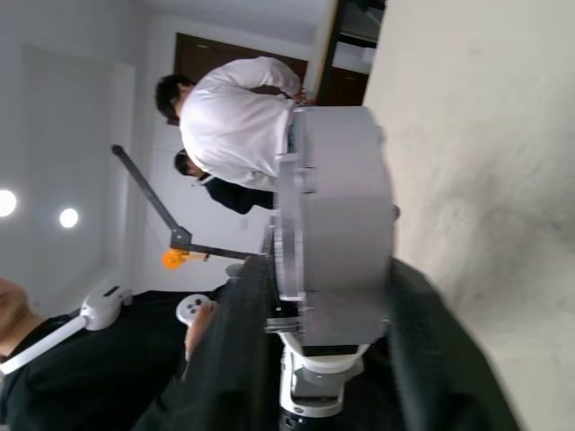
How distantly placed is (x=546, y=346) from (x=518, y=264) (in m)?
0.046

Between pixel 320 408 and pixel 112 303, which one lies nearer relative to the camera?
pixel 320 408

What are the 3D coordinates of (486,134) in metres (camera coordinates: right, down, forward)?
(0.145, -0.057, 0.250)

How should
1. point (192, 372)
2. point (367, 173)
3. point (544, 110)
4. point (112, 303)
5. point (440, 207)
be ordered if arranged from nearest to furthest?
point (192, 372) → point (367, 173) → point (544, 110) → point (440, 207) → point (112, 303)

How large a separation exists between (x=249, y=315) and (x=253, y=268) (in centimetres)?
1.6

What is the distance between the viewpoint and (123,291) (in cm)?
81.7

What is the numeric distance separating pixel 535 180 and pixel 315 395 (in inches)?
7.43

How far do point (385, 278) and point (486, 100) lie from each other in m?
0.232

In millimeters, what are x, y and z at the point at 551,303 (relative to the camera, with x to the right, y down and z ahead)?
(137, 46, 178)

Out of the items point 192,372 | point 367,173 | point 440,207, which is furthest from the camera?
point 440,207

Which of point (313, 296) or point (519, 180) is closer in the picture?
point (313, 296)

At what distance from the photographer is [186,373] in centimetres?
6.5

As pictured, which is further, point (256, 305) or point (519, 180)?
point (519, 180)

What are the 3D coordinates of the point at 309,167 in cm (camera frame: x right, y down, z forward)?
(0.7, -1.2, 8.9)

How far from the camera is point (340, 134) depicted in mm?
97

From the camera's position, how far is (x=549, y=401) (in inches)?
6.72

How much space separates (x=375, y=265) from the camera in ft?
0.283

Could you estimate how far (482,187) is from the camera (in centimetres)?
24.5

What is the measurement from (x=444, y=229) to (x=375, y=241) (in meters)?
0.224

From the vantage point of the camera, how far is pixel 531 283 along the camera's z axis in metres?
0.192

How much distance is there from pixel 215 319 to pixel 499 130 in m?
0.243

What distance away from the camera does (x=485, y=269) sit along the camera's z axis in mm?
229

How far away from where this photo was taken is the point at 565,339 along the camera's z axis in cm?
16.8
